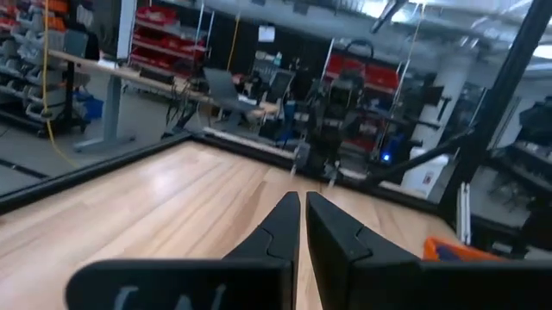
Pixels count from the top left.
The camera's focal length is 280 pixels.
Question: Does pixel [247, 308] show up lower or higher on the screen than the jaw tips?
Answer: Lower.

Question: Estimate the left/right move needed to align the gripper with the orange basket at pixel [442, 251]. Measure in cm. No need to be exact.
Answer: Right 23 cm.

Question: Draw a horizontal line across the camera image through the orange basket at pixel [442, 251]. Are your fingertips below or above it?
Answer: Above.

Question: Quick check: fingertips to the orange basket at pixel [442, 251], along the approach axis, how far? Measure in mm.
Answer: 240 mm.

